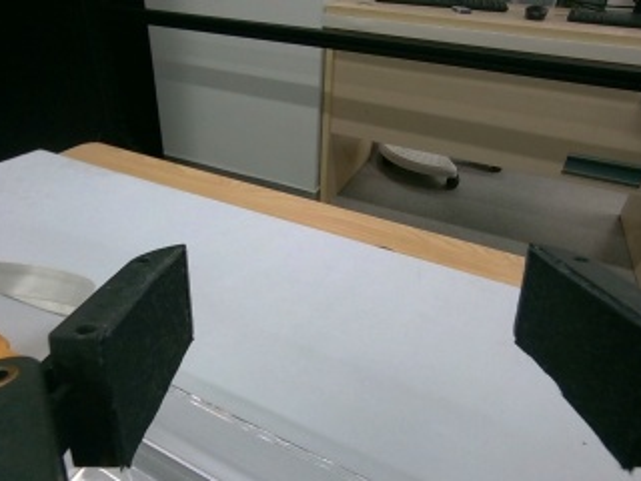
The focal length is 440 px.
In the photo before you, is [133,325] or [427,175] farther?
[427,175]

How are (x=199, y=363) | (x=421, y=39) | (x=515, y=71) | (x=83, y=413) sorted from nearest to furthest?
(x=83, y=413)
(x=199, y=363)
(x=515, y=71)
(x=421, y=39)

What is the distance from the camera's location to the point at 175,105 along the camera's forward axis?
173.1 cm

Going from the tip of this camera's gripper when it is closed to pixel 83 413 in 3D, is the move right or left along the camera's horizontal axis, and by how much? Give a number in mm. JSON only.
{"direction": "left", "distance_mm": 44}

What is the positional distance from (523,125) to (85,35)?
4.425 ft

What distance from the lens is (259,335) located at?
0.36m

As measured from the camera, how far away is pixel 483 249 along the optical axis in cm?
51.2

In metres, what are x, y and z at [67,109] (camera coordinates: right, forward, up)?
(-0.792, 1.347, 0.410)

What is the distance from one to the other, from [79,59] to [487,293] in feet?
4.65

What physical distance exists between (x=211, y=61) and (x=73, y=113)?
0.50 meters

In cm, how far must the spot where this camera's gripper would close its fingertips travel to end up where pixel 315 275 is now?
31.7

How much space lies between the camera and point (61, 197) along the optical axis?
1.759ft

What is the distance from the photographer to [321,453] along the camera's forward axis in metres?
0.28

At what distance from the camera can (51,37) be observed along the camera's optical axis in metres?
1.23

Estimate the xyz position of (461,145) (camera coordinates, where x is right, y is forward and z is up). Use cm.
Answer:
(45.2, 139.5, 30.5)

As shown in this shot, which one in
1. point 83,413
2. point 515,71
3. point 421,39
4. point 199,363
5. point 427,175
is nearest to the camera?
point 83,413

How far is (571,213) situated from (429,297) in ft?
5.39

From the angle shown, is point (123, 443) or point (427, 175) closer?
point (123, 443)

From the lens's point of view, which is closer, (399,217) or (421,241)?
(421,241)

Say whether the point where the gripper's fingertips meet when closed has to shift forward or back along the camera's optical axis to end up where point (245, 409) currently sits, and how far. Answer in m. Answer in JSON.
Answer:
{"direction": "forward", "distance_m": 0.189}

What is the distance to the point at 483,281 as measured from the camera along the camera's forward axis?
431 mm

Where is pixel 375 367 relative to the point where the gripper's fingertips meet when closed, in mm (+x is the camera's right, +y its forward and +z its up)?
(35, 225, -92)

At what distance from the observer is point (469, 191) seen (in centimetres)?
187.6

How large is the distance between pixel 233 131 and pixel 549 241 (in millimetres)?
1249

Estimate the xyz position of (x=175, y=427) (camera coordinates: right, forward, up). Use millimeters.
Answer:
(-96, 287, -124)

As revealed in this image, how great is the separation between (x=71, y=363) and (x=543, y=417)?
0.33 m

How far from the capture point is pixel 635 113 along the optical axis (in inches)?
44.97
